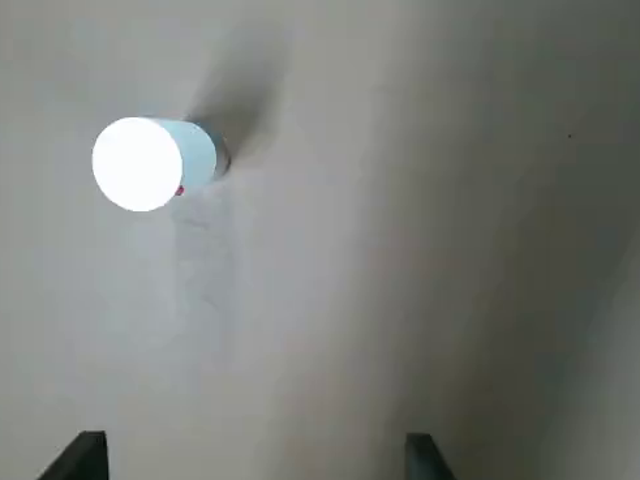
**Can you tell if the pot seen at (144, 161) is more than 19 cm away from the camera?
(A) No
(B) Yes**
(B) Yes

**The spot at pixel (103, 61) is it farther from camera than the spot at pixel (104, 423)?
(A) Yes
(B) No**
(B) No

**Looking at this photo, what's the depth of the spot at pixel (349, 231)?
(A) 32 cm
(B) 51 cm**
(B) 51 cm

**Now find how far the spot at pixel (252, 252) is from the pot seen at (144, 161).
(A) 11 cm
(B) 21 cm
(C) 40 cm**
(B) 21 cm

